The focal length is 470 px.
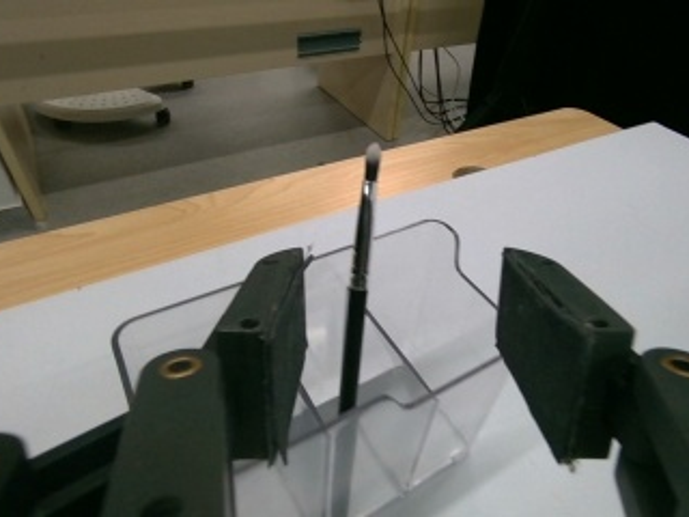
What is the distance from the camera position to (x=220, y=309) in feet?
0.52

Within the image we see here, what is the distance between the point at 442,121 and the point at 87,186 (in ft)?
4.22

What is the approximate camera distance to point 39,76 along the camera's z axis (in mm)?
1092

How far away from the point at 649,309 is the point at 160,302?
31.2 cm

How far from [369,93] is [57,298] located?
1.61 metres

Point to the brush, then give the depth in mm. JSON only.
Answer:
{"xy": [356, 313], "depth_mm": 175}

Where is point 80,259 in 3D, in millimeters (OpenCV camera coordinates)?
(-188, 1, 337)

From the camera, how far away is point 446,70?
1.82m

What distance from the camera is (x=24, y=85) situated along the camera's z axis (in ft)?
3.56

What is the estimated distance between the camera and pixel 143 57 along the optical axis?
1172mm

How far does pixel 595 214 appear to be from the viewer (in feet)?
1.24

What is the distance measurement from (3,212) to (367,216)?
137.4 cm

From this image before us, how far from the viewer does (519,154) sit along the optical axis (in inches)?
19.29

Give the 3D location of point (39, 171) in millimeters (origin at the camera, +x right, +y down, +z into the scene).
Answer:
(-937, -269, 1452)

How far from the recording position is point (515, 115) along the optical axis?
146.0cm

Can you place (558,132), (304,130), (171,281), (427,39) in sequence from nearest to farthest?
(171,281) → (558,132) → (427,39) → (304,130)

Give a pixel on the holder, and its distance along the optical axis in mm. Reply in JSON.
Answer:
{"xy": [416, 324], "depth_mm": 217}

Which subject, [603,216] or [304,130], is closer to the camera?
[603,216]
